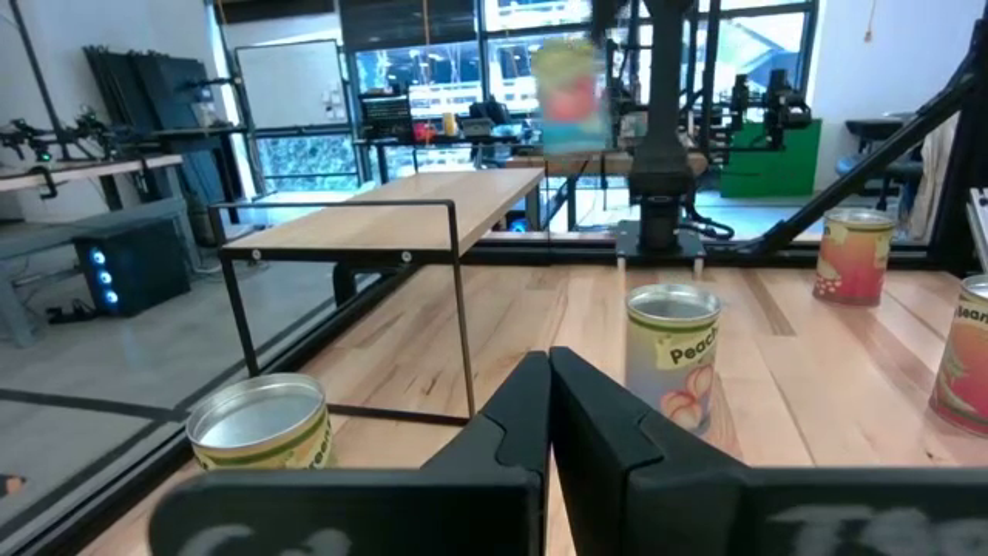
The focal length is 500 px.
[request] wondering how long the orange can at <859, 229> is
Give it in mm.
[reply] 107 mm
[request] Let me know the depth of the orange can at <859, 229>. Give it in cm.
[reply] 53.5 cm
